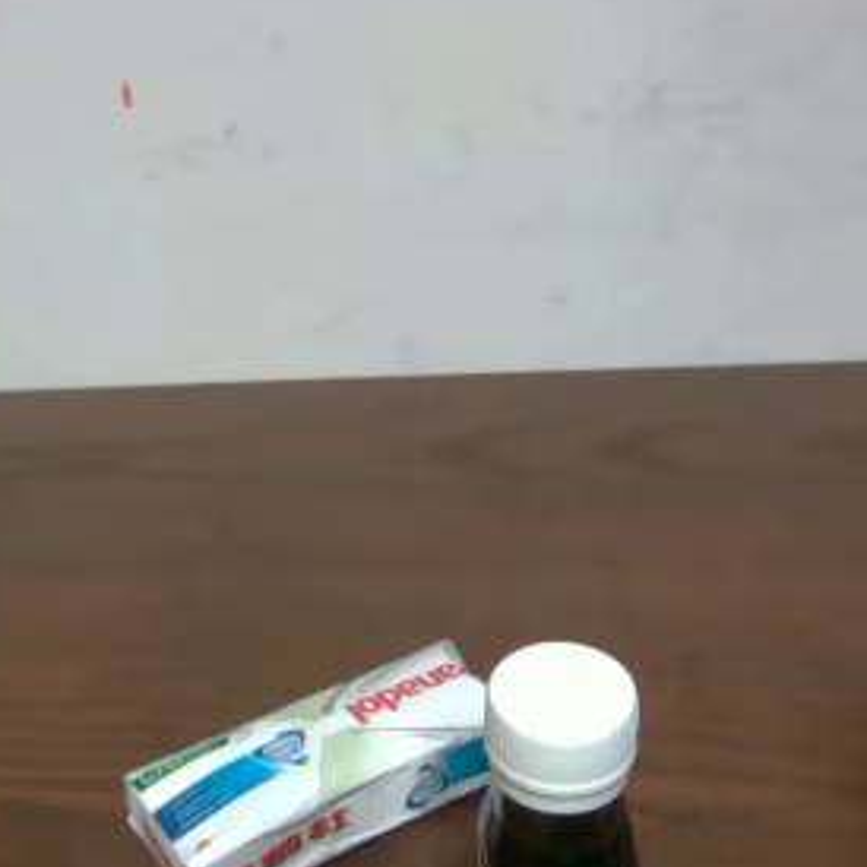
Operator: For my depth test, please say which of the white toothpaste box and the bottle is the farther object.
Robot: the white toothpaste box
Operator: Planning a pinch grasp on the white cap: how wide is it? Roughly is fine.
Robot: 0.03 metres
Operator: Kindly provide the distance between the bottle seen at (x=558, y=859) and the white toothpaste box seen at (x=276, y=795). Roughly is fine.
Robot: 0.11 metres
